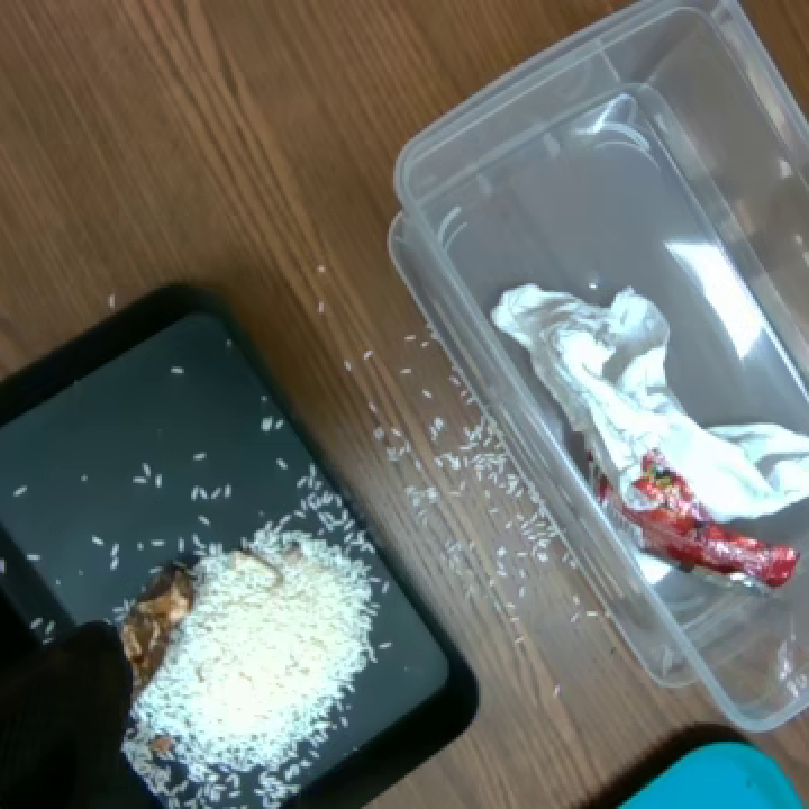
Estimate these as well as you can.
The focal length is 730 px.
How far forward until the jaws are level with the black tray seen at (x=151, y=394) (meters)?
0.275 m
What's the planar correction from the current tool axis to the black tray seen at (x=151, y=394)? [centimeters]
17.4 cm to the left and 9.0 cm down
